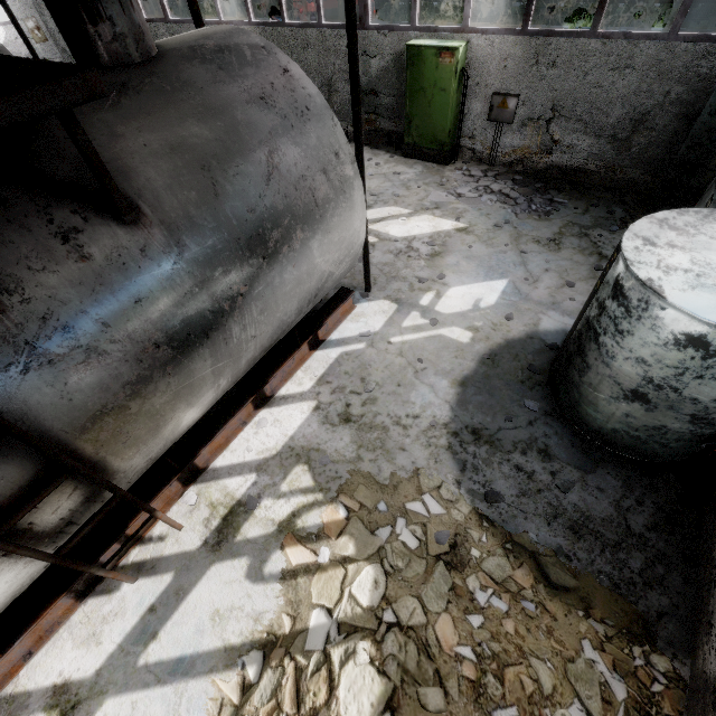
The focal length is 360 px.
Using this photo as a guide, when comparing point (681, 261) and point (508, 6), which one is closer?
point (681, 261)

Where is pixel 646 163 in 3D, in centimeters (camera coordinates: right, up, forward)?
(628, 423, 780)

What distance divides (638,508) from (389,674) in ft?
10.7

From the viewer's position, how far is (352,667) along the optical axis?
2.86 m

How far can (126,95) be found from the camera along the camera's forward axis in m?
3.04

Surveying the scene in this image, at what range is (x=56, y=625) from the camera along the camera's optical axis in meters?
3.69

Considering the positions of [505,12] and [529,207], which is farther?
[505,12]

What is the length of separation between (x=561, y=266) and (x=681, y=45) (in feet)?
14.4

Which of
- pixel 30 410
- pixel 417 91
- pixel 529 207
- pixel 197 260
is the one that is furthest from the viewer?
pixel 417 91

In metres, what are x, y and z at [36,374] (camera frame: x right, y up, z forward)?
(-2.18, -0.11, 2.42)

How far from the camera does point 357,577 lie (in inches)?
140

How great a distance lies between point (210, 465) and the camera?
471cm

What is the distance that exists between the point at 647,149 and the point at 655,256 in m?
6.37

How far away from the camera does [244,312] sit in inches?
144

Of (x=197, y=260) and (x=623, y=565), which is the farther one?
(x=623, y=565)

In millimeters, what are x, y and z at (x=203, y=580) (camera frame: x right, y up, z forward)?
(-1683, -2412, 3889)

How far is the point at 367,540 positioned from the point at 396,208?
7.23 meters

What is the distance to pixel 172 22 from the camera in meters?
12.2

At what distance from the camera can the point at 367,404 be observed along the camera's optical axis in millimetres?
5141

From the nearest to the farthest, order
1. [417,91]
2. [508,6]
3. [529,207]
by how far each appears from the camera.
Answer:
[529,207] → [417,91] → [508,6]

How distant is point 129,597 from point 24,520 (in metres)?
1.84

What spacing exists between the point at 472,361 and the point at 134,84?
198 inches

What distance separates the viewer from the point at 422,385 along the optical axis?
5281 mm
